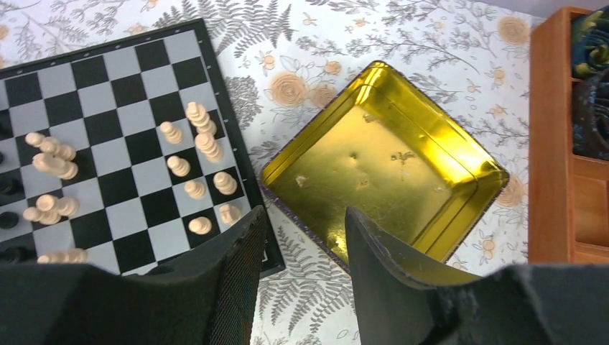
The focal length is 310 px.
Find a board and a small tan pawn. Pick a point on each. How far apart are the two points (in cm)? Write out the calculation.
Board: pixel (94, 96), depth: about 31.0 cm
Small tan pawn: pixel (171, 132), depth: about 28.6 cm
Offset across the image: about 9.8 cm
Depth offset = 31.0 - 28.6 = 2.4 cm
Total distance = sqrt(offset across the image^2 + depth offset^2) = sqrt(9.8^2 + 2.4^2) = 10.1 cm
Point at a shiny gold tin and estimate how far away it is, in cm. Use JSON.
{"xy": [381, 157], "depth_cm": 33.1}
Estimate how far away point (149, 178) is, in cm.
29.7
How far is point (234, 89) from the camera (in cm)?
34.0
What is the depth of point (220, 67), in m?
0.344
